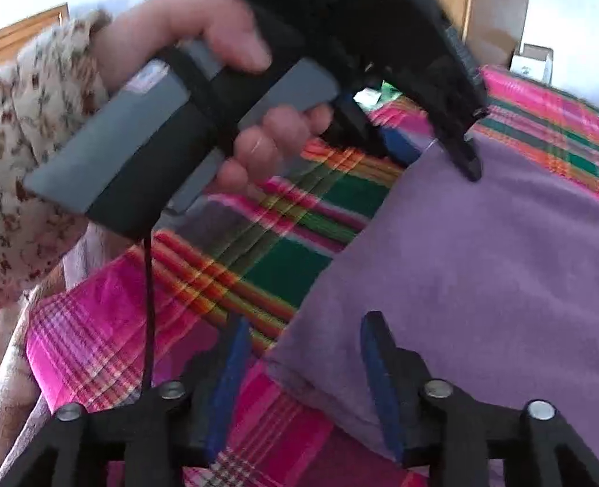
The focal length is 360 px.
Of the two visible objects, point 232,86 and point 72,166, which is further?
point 232,86

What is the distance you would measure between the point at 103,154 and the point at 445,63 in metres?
0.135

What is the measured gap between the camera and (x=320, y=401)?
0.126 metres

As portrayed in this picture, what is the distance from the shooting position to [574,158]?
28.1 centimetres

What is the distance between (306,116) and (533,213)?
14.0 centimetres

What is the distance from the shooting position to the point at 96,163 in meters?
0.084

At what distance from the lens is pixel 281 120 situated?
11.5 centimetres

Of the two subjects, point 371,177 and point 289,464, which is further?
point 371,177

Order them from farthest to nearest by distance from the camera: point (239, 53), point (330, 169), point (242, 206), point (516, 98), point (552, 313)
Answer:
point (516, 98) → point (330, 169) → point (242, 206) → point (552, 313) → point (239, 53)

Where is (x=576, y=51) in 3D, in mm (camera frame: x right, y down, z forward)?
(1128, -766, 947)

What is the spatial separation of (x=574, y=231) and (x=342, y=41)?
0.162m

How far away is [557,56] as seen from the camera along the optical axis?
3.393 feet

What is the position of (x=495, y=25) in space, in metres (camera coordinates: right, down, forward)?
(0.710, -0.782, 0.964)

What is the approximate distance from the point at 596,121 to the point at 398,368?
55.7 cm

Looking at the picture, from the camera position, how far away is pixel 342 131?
0.212m

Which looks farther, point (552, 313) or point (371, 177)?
point (371, 177)

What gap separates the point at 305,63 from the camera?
0.402ft

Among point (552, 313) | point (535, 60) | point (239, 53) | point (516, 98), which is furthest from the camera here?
point (535, 60)

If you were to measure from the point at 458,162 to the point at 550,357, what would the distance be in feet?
0.387

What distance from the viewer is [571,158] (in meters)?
0.279

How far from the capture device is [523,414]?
64 mm

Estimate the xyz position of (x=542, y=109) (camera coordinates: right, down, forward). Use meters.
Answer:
(0.331, -0.179, 0.374)

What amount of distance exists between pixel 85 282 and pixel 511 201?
0.248 m
